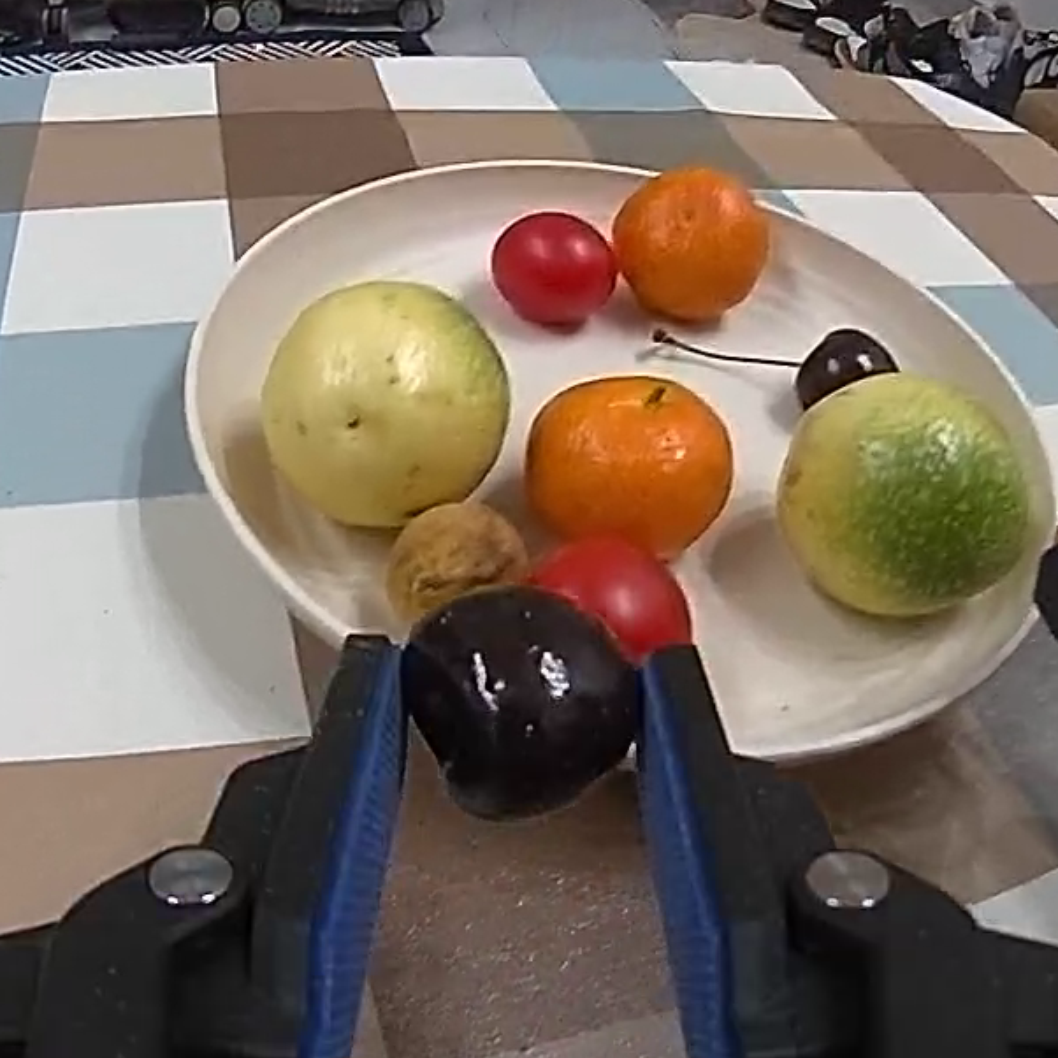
Q: If a scanner read this picture from top to bottom, which of the pale yellow-green round fruit at (385, 401) or the dark purple fruit at (521, 709) would get scanned first?
A: the pale yellow-green round fruit
Q: If a depth image from this camera shows near things brighter, would the dark purple fruit at (521, 709) appear darker than the pale yellow-green round fruit at (385, 401)?
A: no
Q: If the gripper always grabs whichever remaining object is closest to the camera, would it grab the pale yellow-green round fruit at (385, 401) later than the dark purple fruit at (521, 709)?
A: yes
